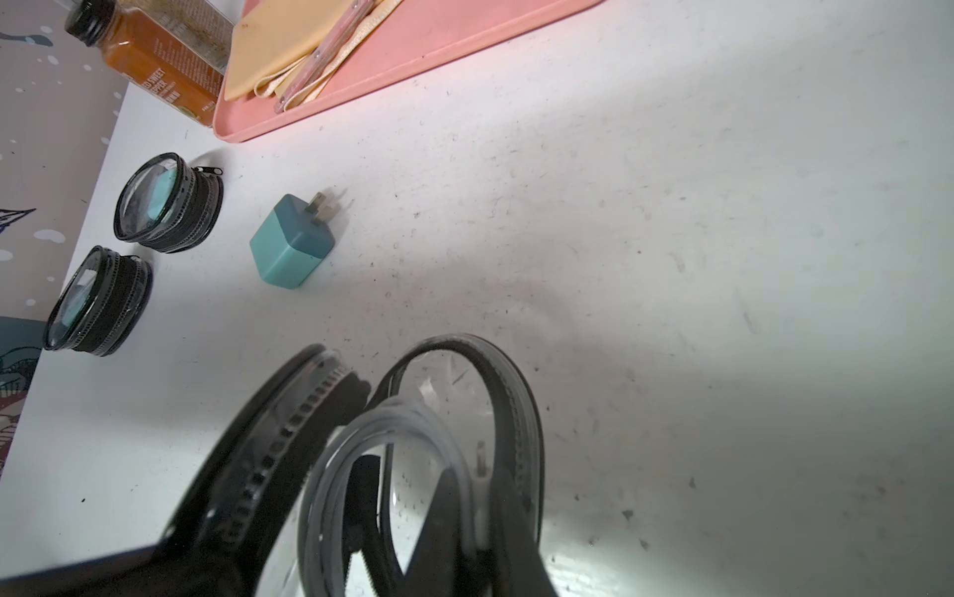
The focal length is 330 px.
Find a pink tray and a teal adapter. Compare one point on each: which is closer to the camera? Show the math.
Pink tray: at (432, 32), depth: about 23.2 cm
Teal adapter: at (293, 241), depth: about 20.9 cm
Depths: 20.9 < 23.2
Closer: teal adapter
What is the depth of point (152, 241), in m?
0.301
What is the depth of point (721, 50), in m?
0.150
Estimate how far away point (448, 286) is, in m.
0.184
